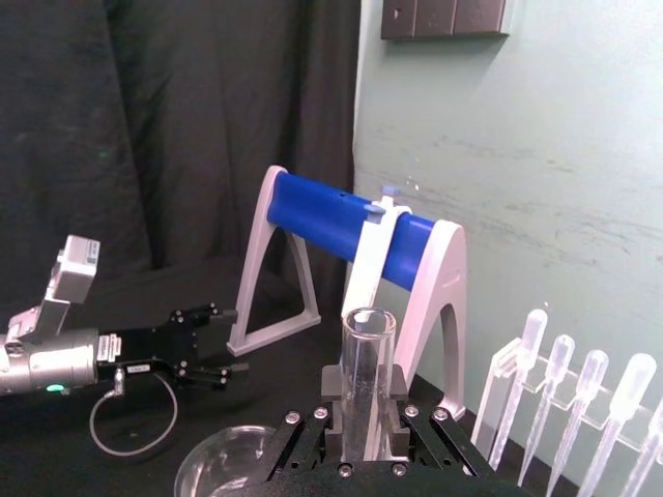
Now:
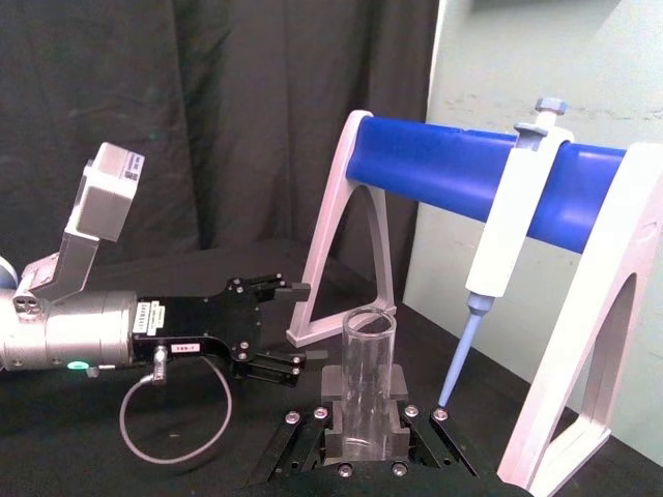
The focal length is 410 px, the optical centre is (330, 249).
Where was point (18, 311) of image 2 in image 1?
[8, 352]
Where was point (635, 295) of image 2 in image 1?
[456, 317]
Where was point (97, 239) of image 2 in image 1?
[69, 302]
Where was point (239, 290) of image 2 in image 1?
[180, 320]
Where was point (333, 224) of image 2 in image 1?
[259, 255]
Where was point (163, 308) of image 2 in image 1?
[119, 339]
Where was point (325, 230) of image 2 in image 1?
[253, 260]
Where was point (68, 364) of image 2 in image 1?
[47, 388]
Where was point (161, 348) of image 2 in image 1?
[119, 370]
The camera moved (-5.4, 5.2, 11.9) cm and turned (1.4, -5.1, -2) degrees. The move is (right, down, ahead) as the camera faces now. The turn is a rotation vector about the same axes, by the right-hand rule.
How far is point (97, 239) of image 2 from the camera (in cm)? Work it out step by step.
Same point in image 1: (69, 302)
Lens distortion: small
Without the rotation = (69, 302) rotated by (-1.4, 5.1, 2) degrees = (115, 301)
Shift in y = 301 - 239 = 62 px
Pixels from centre = 301 - 249 = 52 px
Depth = (focal length · move down - pixels from centre · move ahead) / shift = (410 · 5.2 - 52 · 11.9) / 62 = (2132 - 618.8) / 62 = 1513.2 / 62 = 24.4 cm
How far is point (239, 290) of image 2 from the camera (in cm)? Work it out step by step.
Same point in image 1: (180, 320)
Lens distortion: small
Without the rotation = (180, 320) rotated by (-1.4, 5.1, 2) degrees = (217, 324)
Shift in y = 324 - 290 = 34 px
Pixels from centre = 324 - 249 = 75 px
Depth = (focal length · move down - pixels from centre · move ahead) / shift = (410 · 5.2 - 75 · 11.9) / 34 = (2132 - 892.5) / 34 = 1239.5 / 34 = 36.5 cm
